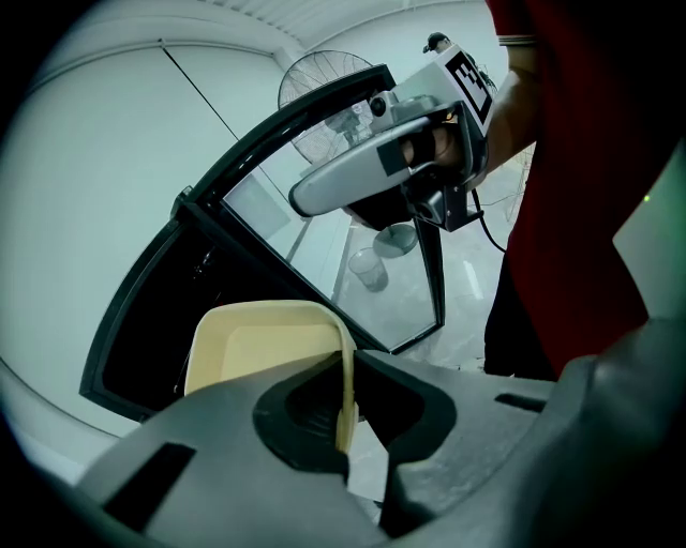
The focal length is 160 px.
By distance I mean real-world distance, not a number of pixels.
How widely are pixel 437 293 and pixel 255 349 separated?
623mm

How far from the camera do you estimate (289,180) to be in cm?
25.3

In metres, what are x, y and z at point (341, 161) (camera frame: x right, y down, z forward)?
(-0.002, -0.070, 0.088)

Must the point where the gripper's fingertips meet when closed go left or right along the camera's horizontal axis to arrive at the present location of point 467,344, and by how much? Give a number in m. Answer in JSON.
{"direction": "right", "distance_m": 0.675}

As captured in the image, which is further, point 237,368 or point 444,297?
point 444,297

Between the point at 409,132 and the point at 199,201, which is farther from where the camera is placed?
the point at 199,201

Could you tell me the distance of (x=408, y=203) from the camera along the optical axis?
0.505 ft

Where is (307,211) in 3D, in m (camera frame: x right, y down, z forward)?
(-0.025, -0.042, 0.103)

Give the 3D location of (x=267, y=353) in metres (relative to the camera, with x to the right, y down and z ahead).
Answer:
(-0.075, 0.079, 0.140)

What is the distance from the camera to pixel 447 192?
0.118 meters

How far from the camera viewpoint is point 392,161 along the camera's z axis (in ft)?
0.304

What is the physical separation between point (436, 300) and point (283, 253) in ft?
1.977

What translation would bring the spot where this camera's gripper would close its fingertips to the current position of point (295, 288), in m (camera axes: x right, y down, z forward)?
(-0.120, -0.019, 0.250)

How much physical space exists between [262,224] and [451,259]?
1.226 m

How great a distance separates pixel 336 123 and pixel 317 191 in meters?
0.211

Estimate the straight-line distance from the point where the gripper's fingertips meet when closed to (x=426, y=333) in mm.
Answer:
884

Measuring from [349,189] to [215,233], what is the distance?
10.65 inches

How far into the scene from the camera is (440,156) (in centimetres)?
10.2

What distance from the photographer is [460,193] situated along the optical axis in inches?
4.76

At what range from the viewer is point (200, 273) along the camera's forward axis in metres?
0.296

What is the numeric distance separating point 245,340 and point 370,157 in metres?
0.195

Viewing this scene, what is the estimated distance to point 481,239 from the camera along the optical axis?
1.011 m

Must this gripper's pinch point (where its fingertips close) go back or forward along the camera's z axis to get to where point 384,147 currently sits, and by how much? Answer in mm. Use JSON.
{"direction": "back", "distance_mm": 23}

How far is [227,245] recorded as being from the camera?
0.254m

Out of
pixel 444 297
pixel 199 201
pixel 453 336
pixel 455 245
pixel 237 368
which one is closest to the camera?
pixel 237 368

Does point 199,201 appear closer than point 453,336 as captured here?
Yes

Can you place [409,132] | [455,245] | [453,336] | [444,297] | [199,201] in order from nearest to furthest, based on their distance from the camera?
1. [409,132]
2. [199,201]
3. [444,297]
4. [453,336]
5. [455,245]
